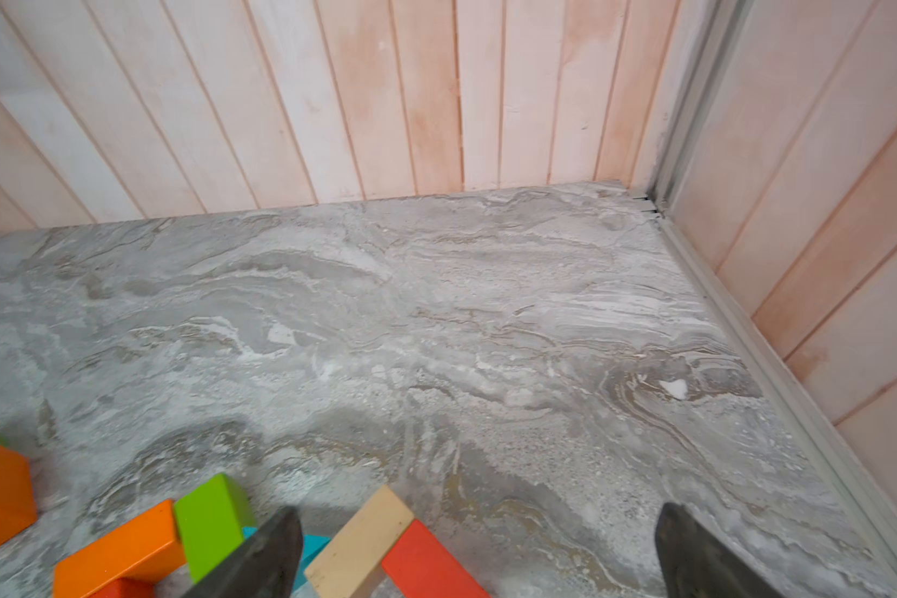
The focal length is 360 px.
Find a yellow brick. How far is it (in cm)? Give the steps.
Position in the image: (346, 573)
Endpoints: (339, 531), (381, 569)
Apparent span = sqrt((381 - 339)**2 + (569 - 531)**2) = 57 px
True span ~ 3.3 cm
Distance from the camera = focal length * true span / apparent span = 360 * 3.3 / 57 = 20.8 cm
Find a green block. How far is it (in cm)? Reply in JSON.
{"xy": [212, 512], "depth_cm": 22.4}
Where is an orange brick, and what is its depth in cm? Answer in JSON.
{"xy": [140, 552], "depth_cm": 21.1}
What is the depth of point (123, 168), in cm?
45.1
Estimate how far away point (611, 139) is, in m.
0.48
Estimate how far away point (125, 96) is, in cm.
40.2
